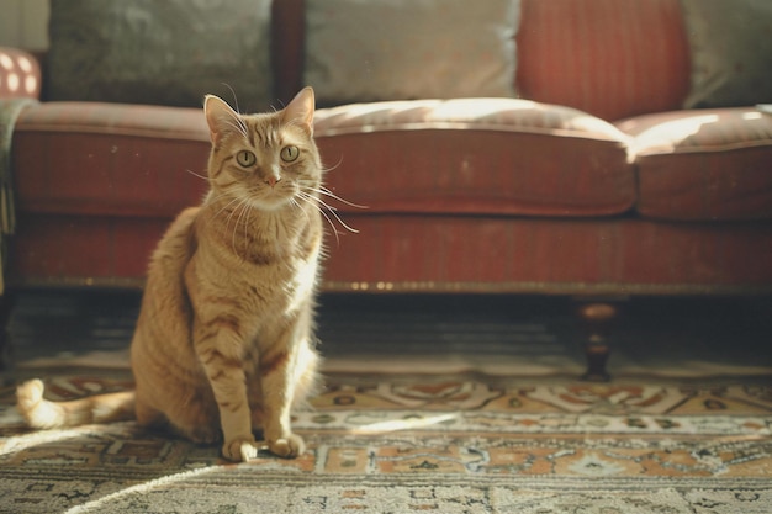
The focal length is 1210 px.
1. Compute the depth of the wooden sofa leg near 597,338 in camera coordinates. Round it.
226 cm
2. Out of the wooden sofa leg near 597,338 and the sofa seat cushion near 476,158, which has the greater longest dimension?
the sofa seat cushion
